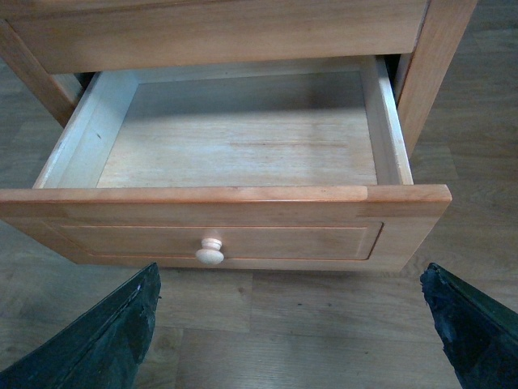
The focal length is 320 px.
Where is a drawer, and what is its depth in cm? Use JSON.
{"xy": [276, 160], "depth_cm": 39.1}
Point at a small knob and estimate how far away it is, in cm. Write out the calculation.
Location: (209, 255)
Endpoints: (210, 238), (210, 264)
Apparent size = 264 − 238 = 26 px
Actual size ≈ 2.3 cm
Depth = focal length × actual size ÷ apparent size = 320 × 2.3 ÷ 26 = 28.3 cm
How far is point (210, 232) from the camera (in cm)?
27.8
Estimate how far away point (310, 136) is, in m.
0.405
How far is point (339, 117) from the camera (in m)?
0.415
